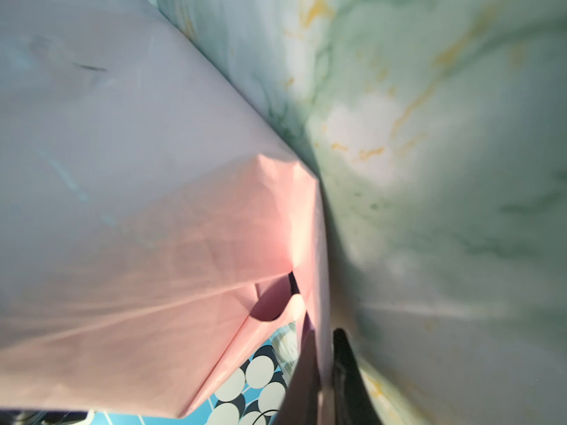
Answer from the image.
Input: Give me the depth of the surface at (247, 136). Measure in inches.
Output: It's 2.8 inches away.
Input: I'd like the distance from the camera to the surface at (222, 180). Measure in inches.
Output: 2.6 inches from the camera.
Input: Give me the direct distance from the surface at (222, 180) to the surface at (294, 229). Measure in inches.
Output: About 1.1 inches apart.
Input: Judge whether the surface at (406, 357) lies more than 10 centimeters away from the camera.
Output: no
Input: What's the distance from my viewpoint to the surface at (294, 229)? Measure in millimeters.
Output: Roughly 78 millimeters.
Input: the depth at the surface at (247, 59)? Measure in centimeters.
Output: About 8.0 centimeters.
